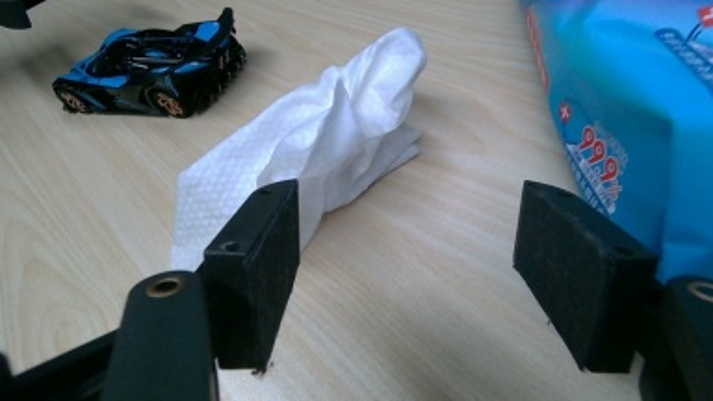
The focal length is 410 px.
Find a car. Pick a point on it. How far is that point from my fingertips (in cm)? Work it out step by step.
Where the fingertips would meet: at (400, 201), depth ≈ 11.2 cm
Car: at (156, 71), depth ≈ 23.3 cm
Forward = object depth - fingertip depth = 23.3 - 11.2 = 12.1 cm
Right of the fingertips ≈ -13.2 cm
Down from the fingertips ≈ -6.9 cm
Distance = √(forward² + right² + down²) = √(12.1² + (-13.2)² + (-6.9)²) = 19.2 cm
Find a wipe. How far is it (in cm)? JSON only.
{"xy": [643, 23], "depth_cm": 11.1}
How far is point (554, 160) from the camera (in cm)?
15.9
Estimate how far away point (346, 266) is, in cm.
15.1
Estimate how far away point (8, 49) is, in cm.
40.9
